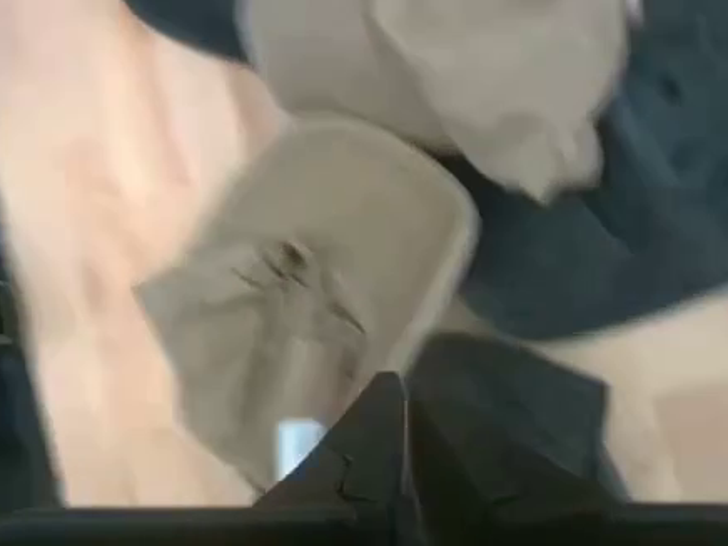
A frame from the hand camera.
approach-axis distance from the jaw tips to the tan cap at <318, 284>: 199 mm
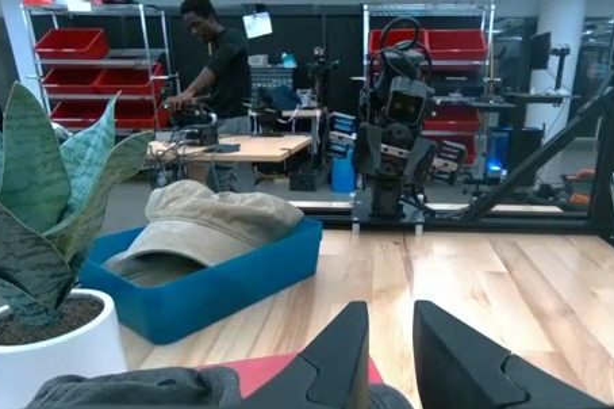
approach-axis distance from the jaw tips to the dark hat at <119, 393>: 75 mm
